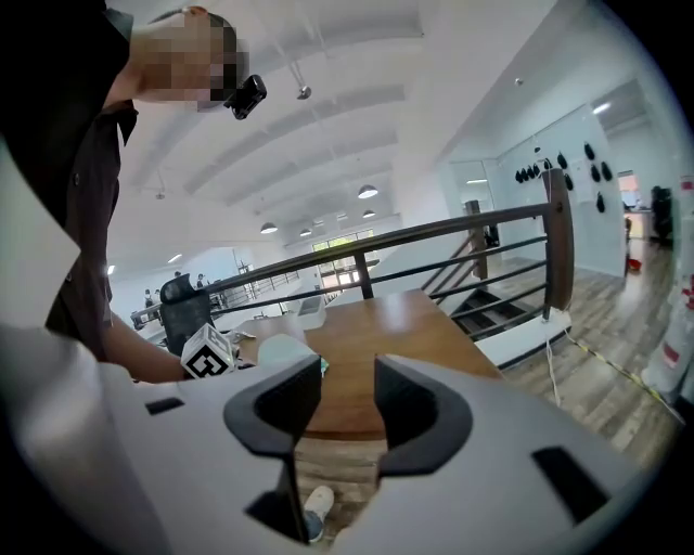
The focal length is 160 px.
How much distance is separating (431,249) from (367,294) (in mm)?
1826

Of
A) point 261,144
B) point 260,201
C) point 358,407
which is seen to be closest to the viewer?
point 358,407

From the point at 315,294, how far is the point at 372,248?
44.4 centimetres

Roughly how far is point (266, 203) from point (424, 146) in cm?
516.4

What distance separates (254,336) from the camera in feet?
2.077

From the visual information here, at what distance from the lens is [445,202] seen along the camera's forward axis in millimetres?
2936

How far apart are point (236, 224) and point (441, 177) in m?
6.152

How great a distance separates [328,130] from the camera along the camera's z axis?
2.932 meters

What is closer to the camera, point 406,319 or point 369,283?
point 406,319

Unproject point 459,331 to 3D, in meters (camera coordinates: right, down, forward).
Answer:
(0.277, 0.143, 0.342)

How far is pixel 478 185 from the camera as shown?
2845mm

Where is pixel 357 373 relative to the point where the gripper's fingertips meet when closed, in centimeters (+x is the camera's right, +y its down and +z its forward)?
(3.0, 16.0, 20.7)

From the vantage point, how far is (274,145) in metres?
2.938

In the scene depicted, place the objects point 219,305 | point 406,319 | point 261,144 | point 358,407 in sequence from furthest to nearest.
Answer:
1. point 219,305
2. point 261,144
3. point 406,319
4. point 358,407

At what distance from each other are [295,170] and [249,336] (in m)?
4.800

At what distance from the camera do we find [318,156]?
12.448ft

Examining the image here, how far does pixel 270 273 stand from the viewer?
0.960m

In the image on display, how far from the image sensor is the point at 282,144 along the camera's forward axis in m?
2.993

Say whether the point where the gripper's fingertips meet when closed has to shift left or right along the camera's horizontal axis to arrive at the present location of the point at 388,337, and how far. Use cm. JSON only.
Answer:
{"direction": "right", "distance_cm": 12.2}

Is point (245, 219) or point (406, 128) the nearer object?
point (406, 128)

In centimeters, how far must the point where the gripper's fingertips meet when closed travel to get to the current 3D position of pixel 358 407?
21.4

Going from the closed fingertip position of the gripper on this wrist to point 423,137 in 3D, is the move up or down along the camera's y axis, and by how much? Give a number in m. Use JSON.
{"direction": "up", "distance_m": 2.574}

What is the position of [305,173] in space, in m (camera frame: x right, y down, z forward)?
(-1.220, -2.945, 4.334)

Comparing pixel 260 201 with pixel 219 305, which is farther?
pixel 260 201

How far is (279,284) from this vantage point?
696.7cm

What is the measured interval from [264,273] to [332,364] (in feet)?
2.630

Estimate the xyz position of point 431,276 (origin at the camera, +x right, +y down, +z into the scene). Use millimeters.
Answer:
(1261, 58, 2271)
